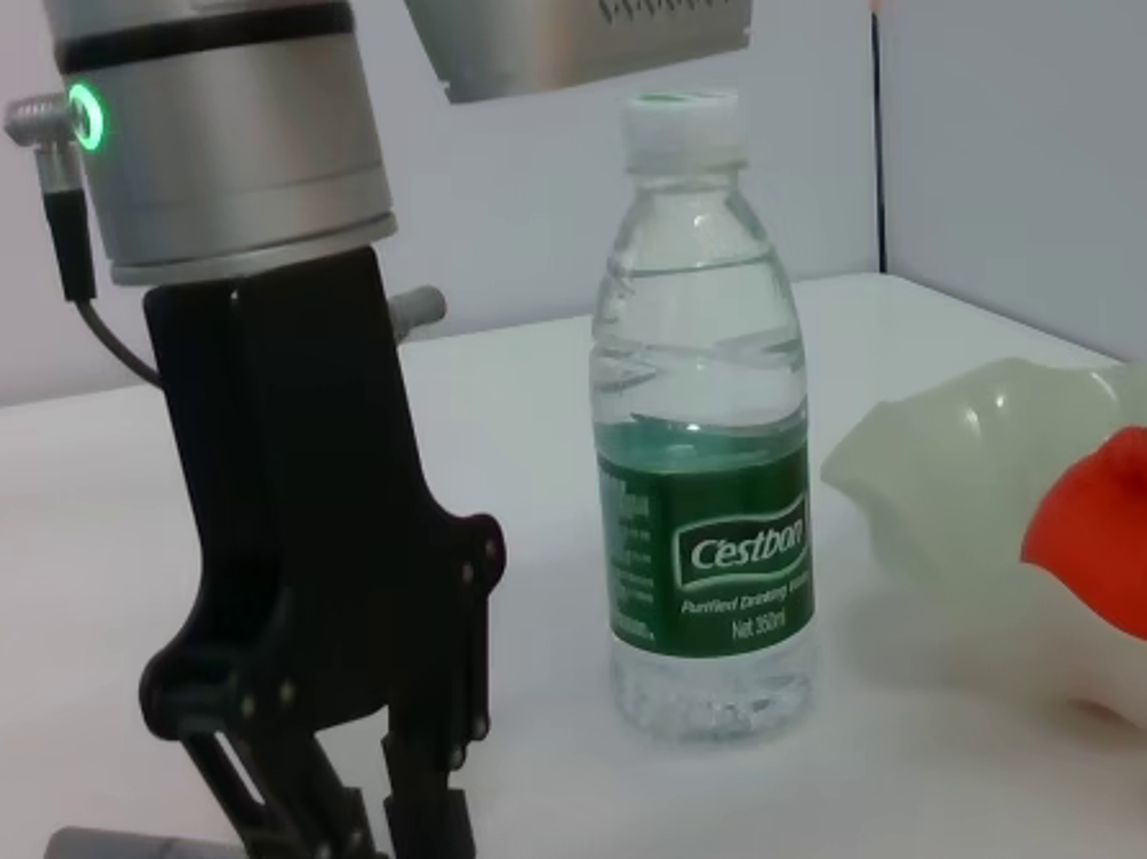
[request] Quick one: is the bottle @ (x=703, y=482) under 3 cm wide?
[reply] no
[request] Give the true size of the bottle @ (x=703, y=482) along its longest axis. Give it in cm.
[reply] roughly 17.5 cm
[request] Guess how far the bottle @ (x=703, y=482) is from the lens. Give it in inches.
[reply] roughly 16.2 in
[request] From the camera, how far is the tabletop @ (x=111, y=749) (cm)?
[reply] roughly 44.6 cm
